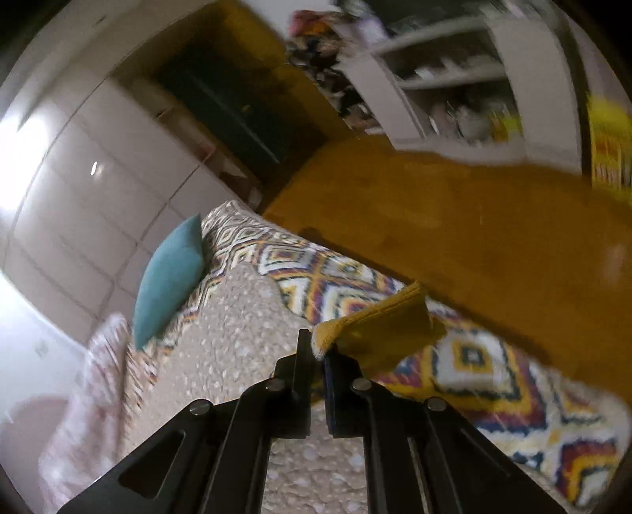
Which is at less depth: the spot at (415, 189) or the spot at (268, 172)? Answer: The spot at (415, 189) is nearer the lens.
I'd like the distance from the camera to the spot at (130, 359). (Unit: meters) No need to be exact. Answer: I'd say 0.8 m.
How much farther from the viewer is the spot at (279, 99) than the spot at (393, 402)? (Unit: meters) No need to be exact. Answer: The spot at (279, 99) sits 1.9 m further back.
I'd like the distance from the camera to the spot at (180, 172). (Unit: meters) No need to be exact. Answer: 1.5 m from the camera.
Depth estimate for the spot at (106, 277), please. (Unit: meters) No need to be exact. Answer: The depth is 1.4 m.
